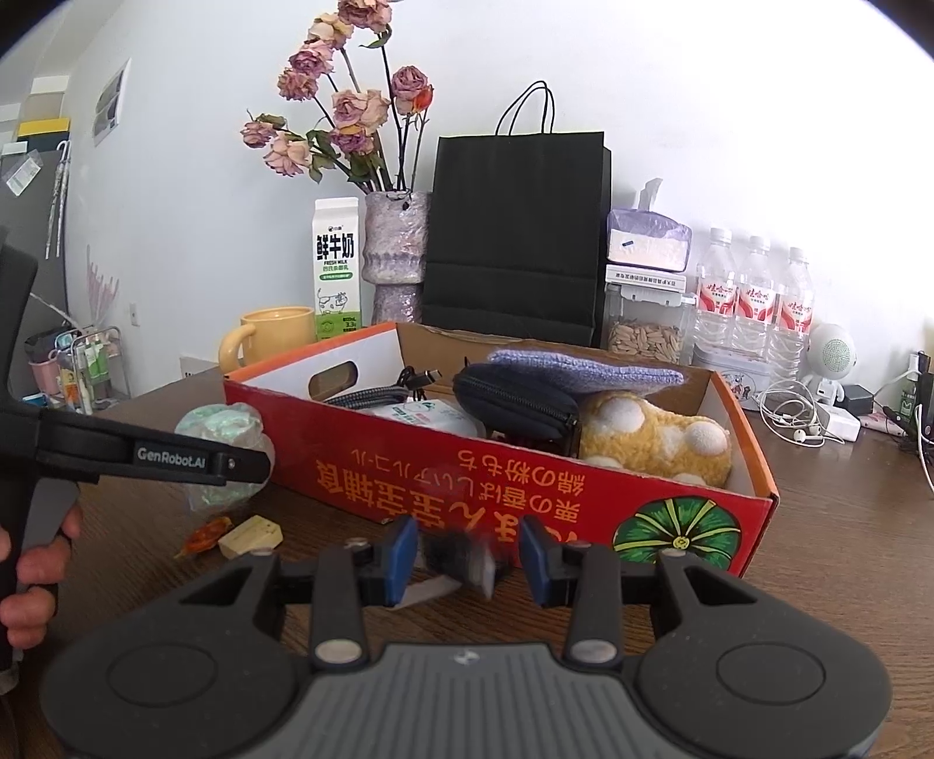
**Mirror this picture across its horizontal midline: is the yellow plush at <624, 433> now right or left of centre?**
right

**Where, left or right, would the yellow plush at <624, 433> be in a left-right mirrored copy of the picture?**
left

